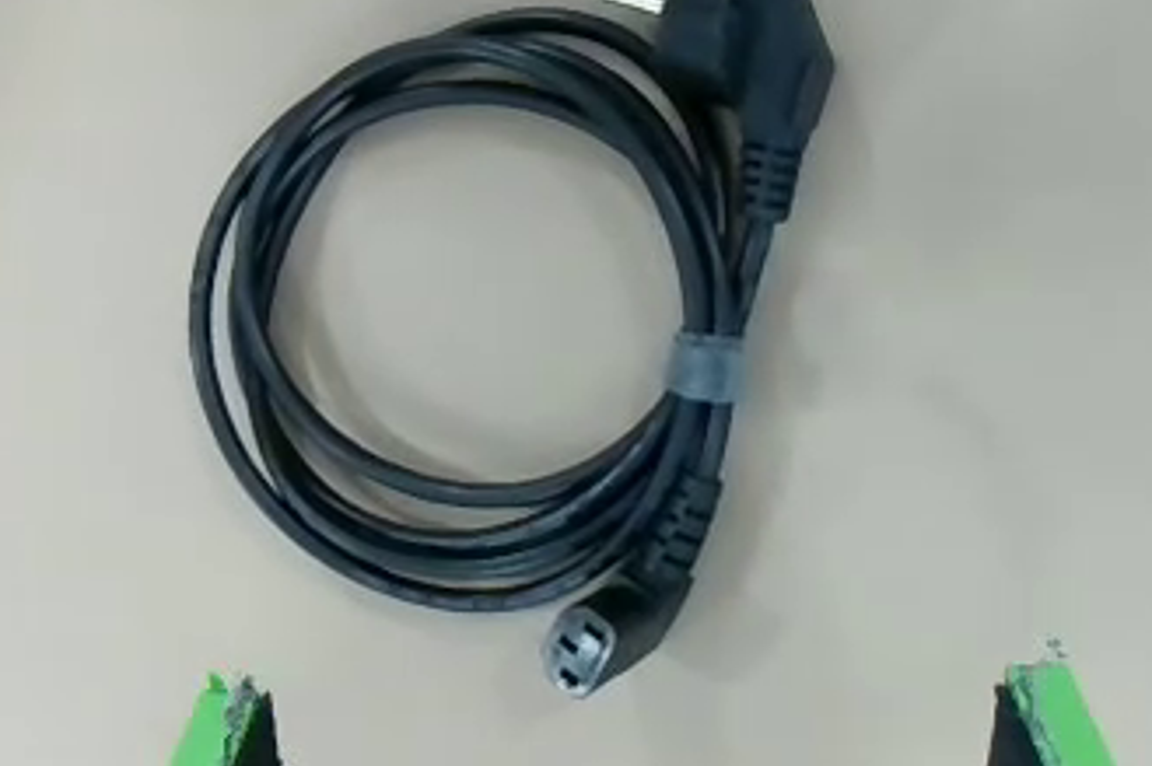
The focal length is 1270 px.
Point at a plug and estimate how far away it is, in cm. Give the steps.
Location: (747, 54)
Edges: (698, 100), (818, 22)
Size in pixels = √((818 − 698)² + (100 − 22)²) = 143 px
True size ≈ 3.4 cm
Depth = focal length × true size ÷ size in pixels = 1270 × 3.4 ÷ 143 = 30.2 cm
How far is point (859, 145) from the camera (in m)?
0.303
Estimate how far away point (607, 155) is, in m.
0.319
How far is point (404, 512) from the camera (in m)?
0.335
